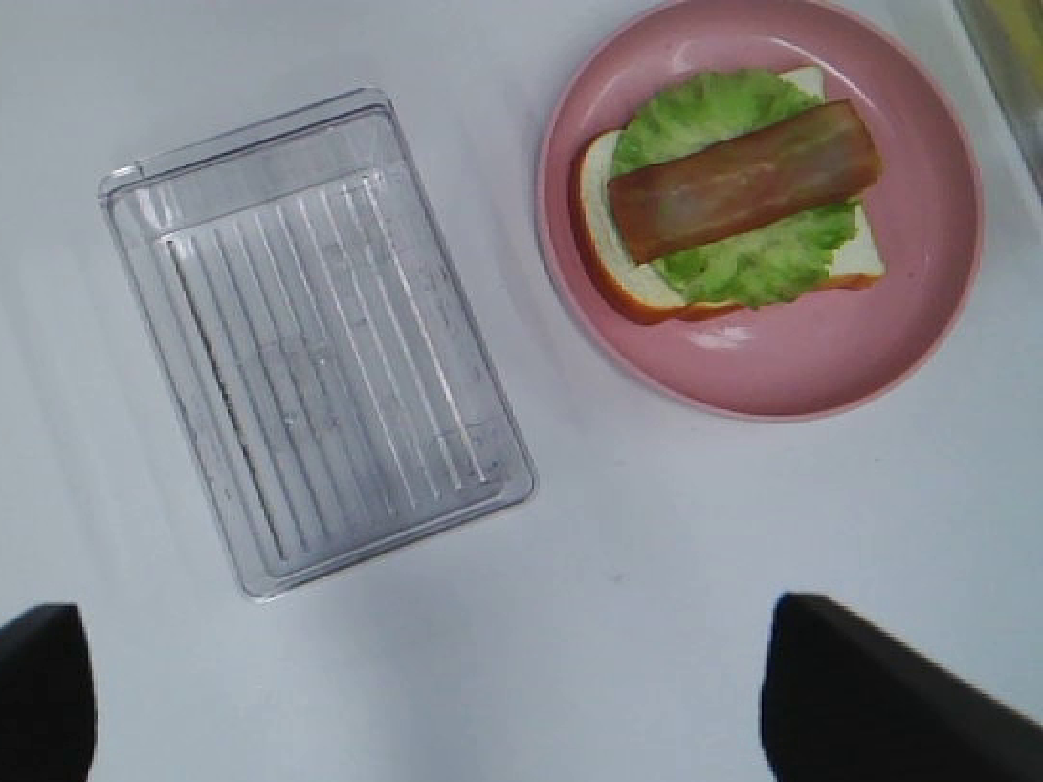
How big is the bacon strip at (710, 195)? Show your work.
True span ≈ 12.4 cm
Edge pixels: (619, 228), (870, 139)
Apparent span = √((870 − 619)² + (228 − 139)²) = 266 px
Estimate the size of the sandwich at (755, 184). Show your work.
True span ≈ 14.3 cm
Edge pixels: (572, 222), (879, 160)
Apparent span = √((879 − 572)² + (222 − 160)²) = 313 px
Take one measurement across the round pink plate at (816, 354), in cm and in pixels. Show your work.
True span ≈ 20.4 cm
Edge pixels: (538, 209), (980, 209)
Apparent span = 980 − 538 = 442 px
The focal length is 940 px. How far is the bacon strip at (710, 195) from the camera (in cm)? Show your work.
Depth = focal length × true span ÷ apparent span = 940 × 12.4 ÷ 266 = 43.8 cm
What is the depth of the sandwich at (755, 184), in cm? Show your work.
Depth = focal length × true span ÷ apparent span = 940 × 14.3 ÷ 313 = 42.9 cm
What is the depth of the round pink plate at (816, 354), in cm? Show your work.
Depth = focal length × true span ÷ apparent span = 940 × 20.4 ÷ 442 = 43.4 cm
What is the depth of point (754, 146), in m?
0.44
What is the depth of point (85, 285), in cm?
44.5
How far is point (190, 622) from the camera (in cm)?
42.6
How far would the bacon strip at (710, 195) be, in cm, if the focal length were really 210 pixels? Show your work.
Depth = focal length × true span ÷ apparent span = 210 × 12.4 ÷ 266 = 9.8 cm
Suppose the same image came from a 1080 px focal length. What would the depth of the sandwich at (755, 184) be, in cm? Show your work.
Depth = focal length × true span ÷ apparent span = 1080 × 14.3 ÷ 313 = 49.3 cm
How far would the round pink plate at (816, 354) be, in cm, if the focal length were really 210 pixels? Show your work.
Depth = focal length × true span ÷ apparent span = 210 × 20.4 ÷ 442 = 9.7 cm
